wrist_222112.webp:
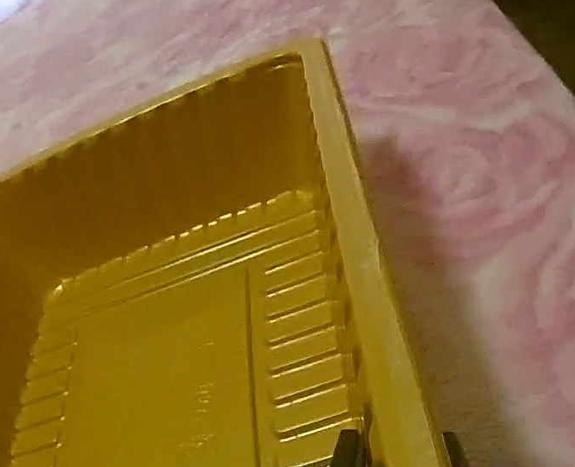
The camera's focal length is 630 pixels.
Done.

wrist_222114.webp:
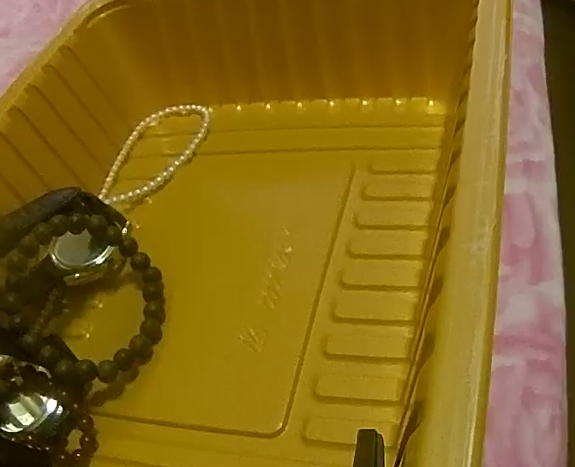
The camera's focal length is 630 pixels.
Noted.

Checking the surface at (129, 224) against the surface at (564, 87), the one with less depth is the surface at (129, 224).
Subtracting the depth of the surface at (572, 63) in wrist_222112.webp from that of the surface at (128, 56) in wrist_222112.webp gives -75.1 cm.
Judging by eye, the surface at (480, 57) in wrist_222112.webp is 36.7 cm from the camera.
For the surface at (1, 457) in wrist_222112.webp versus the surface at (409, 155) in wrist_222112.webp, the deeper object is the surface at (409, 155) in wrist_222112.webp.
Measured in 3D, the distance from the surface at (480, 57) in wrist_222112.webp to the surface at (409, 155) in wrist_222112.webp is 10.7 cm.
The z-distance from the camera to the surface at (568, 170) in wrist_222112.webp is 26.2 cm.
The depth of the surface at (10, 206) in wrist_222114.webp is 24.7 cm.
